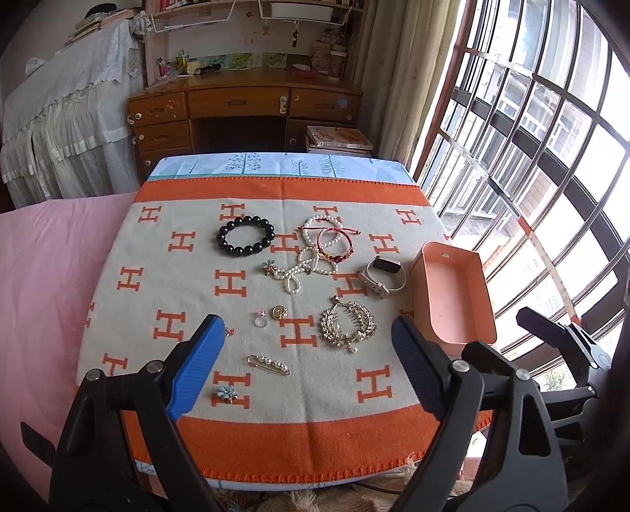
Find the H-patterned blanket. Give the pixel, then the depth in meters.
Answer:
(365, 429), 0.220 meters

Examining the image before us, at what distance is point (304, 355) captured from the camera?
0.912 feet

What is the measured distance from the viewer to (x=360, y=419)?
0.748 ft

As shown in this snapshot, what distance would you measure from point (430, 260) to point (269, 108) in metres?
1.001

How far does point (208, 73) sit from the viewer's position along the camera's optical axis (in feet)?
3.592

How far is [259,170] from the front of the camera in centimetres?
52.3

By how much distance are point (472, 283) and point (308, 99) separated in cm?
103.3

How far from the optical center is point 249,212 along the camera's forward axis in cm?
42.6

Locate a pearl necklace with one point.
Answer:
(310, 259)

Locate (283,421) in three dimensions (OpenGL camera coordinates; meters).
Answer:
(-0.029, -0.198, -0.221)

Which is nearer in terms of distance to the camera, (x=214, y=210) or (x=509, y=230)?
(x=214, y=210)

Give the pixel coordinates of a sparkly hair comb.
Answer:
(345, 324)

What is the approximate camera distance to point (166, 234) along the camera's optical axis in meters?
0.373

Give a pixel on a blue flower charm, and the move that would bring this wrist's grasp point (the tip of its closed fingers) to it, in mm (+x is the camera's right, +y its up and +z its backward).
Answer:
(228, 392), offset (-89, -129, -95)

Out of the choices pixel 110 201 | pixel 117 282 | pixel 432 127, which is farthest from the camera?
pixel 432 127

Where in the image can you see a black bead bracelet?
(245,236)

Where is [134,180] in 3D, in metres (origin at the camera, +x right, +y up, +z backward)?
(-1.049, 0.397, -1.140)

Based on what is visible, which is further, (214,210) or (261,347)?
(214,210)

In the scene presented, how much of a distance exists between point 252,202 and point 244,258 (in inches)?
5.23

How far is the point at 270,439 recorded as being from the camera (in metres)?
0.204

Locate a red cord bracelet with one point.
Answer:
(335, 245)

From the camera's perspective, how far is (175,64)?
40.20 inches
